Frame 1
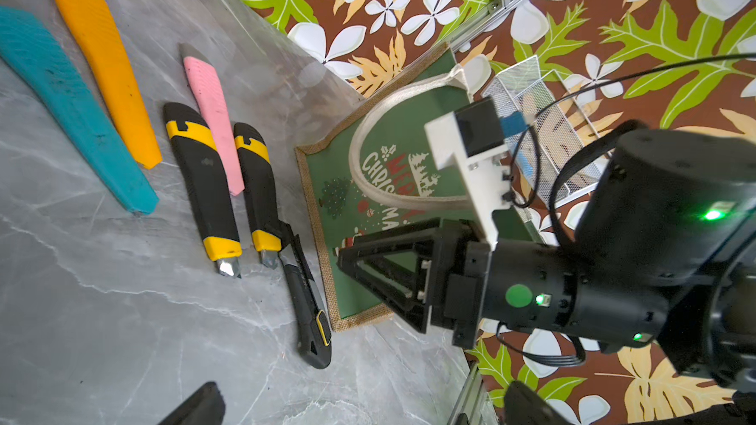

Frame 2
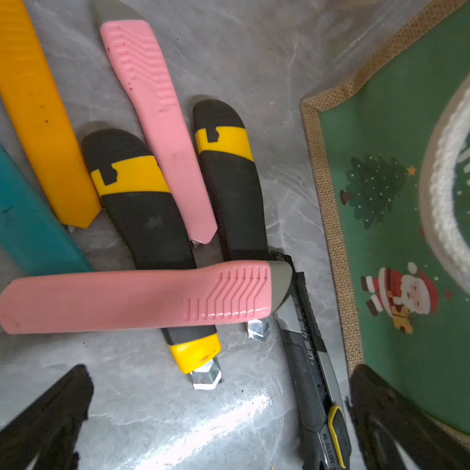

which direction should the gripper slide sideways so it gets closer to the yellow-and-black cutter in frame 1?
left
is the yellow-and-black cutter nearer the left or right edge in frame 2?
left
